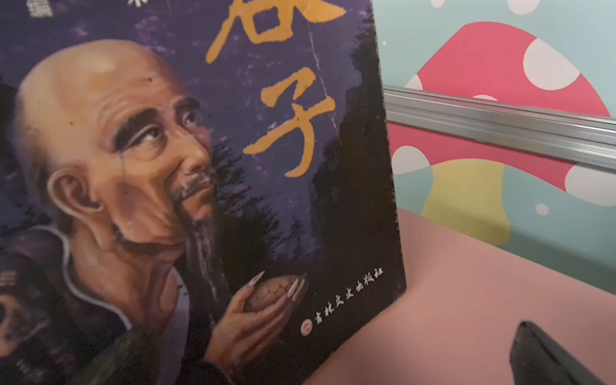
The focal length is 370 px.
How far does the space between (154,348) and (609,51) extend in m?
0.36

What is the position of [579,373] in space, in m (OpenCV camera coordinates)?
(0.054, 0.033, 0.074)

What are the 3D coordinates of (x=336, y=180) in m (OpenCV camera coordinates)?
(0.011, -0.005, 0.133)

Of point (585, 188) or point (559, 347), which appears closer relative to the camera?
point (559, 347)

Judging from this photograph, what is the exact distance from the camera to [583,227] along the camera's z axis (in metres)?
0.34

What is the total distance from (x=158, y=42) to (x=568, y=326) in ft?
0.59

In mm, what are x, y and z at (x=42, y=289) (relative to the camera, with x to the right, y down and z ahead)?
(-64, 21, 99)

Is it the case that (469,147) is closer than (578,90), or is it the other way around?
(578,90)

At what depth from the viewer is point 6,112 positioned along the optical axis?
0.286 ft

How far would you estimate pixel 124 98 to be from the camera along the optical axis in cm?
9.8

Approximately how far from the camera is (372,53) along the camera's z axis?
0.13m

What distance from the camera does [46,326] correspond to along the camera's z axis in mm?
100

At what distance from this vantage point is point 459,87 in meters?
0.37

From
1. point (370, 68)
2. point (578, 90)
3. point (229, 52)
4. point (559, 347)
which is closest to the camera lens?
point (559, 347)

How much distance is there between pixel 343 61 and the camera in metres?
0.12

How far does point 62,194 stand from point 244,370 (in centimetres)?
7.5

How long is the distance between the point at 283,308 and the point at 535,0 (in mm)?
327

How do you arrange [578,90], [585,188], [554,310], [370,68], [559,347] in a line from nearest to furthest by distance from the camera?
[559,347] → [370,68] → [554,310] → [578,90] → [585,188]

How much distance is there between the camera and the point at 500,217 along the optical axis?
39.4cm

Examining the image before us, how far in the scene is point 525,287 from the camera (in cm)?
17.0

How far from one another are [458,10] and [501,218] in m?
0.21

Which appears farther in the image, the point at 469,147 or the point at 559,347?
the point at 469,147

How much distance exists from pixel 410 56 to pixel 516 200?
0.606ft
